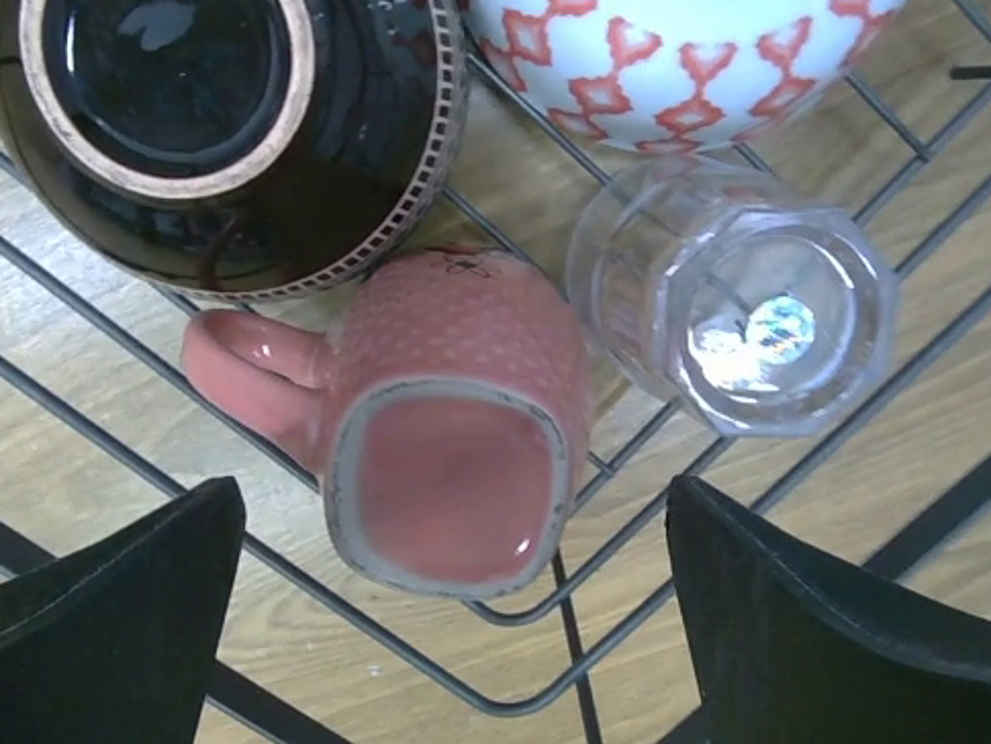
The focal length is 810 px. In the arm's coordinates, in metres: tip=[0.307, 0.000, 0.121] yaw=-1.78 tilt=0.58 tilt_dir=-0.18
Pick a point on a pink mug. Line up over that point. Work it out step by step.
Pink mug: pixel (440, 454)
Where the gripper would land: (450, 496)
Gap right in the image ≈ -0.001 m
Gap up in the image ≈ 0.010 m
Image right, in the arm's axes = (cos(yaw), sin(yaw)) = (cos(-1.78), sin(-1.78)) = (-0.208, -0.978)
Image up, in the arm's axes = (-sin(yaw), cos(yaw)) = (0.978, -0.208)
Move = gap right × image right + gap up × image up = -0.001 × (-0.208, -0.978) + 0.010 × (0.978, -0.208) = (0.010, -0.001) m
Target = tip + move = (0.307, 0.000) + (0.010, -0.001) = (0.317, -0.001) m
Length of the move = √(0.010² + (-0.001)²) = 0.010 m
Already lined up (within 0.02 m)? 0.010 < 0.02, so yes
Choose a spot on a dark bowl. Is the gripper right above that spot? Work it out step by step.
Dark bowl: pixel (215, 80)
Where the gripper would land: (450, 496)
Gap right in the image ≈ -0.042 m
Gap up in the image ≈ 0.075 m
Image right, in the arm's axes = (cos(yaw), sin(yaw)) = (cos(-1.78), sin(-1.78)) = (-0.208, -0.978)
Image up, in the arm's axes = (-sin(yaw), cos(yaw)) = (0.978, -0.208)
Move = gap right × image right + gap up × image up = -0.042 × (-0.208, -0.978) + 0.075 × (0.978, -0.208) = (0.082, 0.025) m
Target = tip + move = (0.307, 0.000) + (0.082, 0.025) = (0.389, 0.025) m
Length of the move = √(0.082² + 0.025²) = 0.086 m
Lined up (within 0.02 m)? 0.086 ≥ 0.02, so no
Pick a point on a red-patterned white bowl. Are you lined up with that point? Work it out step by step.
Red-patterned white bowl: pixel (703, 1)
Where the gripper would land: (450, 496)
Gap right in the image ≈ 0.050 m
Gap up in the image ≈ 0.089 m
Image right, in the arm's axes = (cos(yaw), sin(yaw)) = (cos(-1.78), sin(-1.78)) = (-0.208, -0.978)
Image up, in the arm's axes = (-sin(yaw), cos(yaw)) = (0.978, -0.208)
Move = gap right × image right + gap up × image up = 0.050 × (-0.208, -0.978) + 0.089 × (0.978, -0.208) = (0.077, -0.067) m
Target = tip + move = (0.307, 0.000) + (0.077, -0.067) = (0.384, -0.067) m
Length of the move = √(0.077² + (-0.067)²) = 0.102 m
Lined up (within 0.02 m)? 0.102 ≥ 0.02, so no
